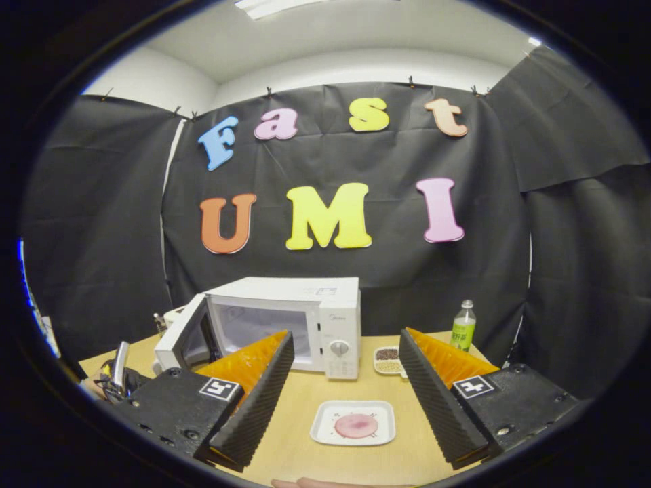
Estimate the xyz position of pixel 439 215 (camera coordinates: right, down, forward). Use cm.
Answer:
(45.6, -13.2, 78.2)

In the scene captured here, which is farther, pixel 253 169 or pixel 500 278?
pixel 253 169

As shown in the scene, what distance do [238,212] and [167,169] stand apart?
2.018 ft

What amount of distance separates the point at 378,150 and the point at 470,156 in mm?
423

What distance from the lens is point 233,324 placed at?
1.906ft

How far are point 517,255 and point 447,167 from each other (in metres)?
0.538

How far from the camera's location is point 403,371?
0.446m

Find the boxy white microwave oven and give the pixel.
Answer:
[282,325]

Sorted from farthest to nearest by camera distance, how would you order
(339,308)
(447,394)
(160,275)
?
(160,275)
(339,308)
(447,394)

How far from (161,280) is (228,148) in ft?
2.761

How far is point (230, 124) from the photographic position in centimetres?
92.0

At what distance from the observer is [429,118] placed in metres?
0.785

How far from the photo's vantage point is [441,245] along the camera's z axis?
0.775 meters

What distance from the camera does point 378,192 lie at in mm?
839

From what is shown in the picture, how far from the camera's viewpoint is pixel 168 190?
36.09 inches

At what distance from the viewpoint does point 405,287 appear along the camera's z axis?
808mm

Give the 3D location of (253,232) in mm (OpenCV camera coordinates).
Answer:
(-318, -60, 914)

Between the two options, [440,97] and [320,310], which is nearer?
[320,310]
